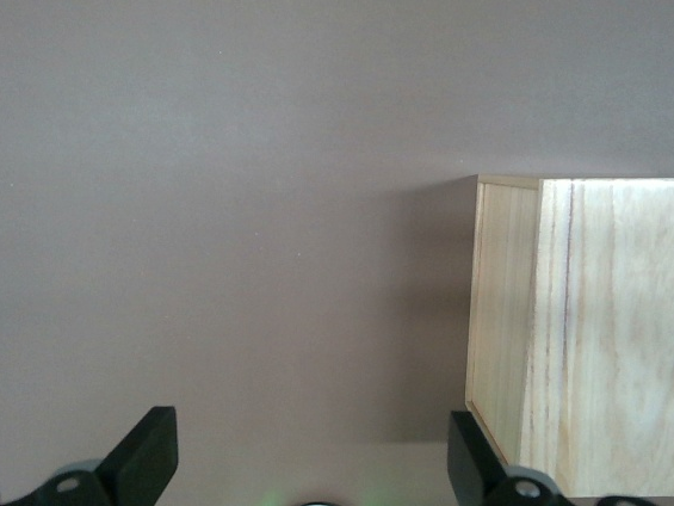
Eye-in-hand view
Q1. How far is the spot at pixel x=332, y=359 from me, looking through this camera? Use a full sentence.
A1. In camera coordinates, the spot at pixel x=332, y=359 has a depth of 0.686 m.

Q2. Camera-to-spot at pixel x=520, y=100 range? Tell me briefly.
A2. The spot at pixel x=520, y=100 sits 0.620 m from the camera.

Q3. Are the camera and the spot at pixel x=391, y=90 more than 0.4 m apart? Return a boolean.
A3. true

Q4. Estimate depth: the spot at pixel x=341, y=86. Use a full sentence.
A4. The range from the camera to the spot at pixel x=341, y=86 is 0.617 m.

